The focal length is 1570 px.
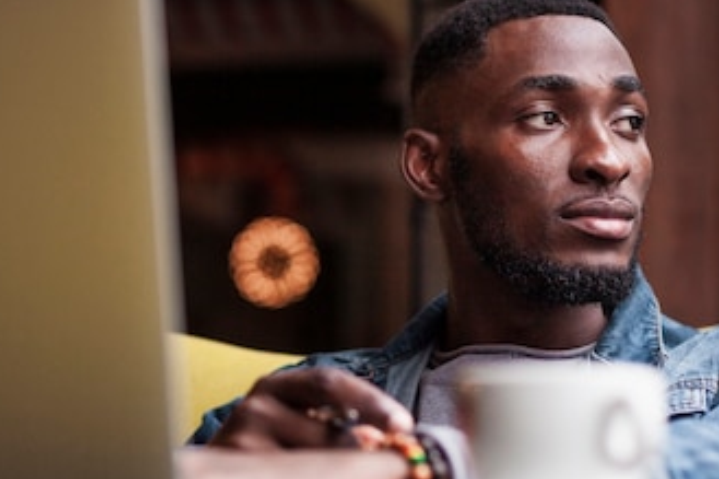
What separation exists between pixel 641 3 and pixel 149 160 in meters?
2.18

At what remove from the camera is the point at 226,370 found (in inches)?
76.9

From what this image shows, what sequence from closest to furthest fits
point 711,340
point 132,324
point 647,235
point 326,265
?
point 132,324 < point 711,340 < point 647,235 < point 326,265

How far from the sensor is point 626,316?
68.6 inches

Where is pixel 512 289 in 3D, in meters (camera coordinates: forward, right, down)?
(1.80, 0.17, 0.06)

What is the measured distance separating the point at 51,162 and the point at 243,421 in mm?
517

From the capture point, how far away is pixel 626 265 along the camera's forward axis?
172 centimetres

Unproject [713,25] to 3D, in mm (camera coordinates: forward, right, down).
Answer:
(2609, 588, -356)

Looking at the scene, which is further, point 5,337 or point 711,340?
point 711,340

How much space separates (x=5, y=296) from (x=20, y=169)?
0.06 meters

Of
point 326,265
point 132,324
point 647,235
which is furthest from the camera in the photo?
point 326,265

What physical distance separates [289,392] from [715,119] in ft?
5.06

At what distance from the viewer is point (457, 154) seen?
6.15 feet

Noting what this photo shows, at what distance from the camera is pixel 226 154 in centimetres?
1061

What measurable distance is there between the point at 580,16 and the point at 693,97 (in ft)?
2.75

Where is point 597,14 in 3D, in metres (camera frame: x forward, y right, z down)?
(1.88, 0.29, -0.27)

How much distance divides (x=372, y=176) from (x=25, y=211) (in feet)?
36.3

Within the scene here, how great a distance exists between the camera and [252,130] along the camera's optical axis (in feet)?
31.2

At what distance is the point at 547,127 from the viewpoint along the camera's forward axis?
5.85ft

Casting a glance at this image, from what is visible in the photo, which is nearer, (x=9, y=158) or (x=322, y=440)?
(x=9, y=158)

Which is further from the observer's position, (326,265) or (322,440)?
(326,265)

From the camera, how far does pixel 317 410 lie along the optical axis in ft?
3.93

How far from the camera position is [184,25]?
818cm
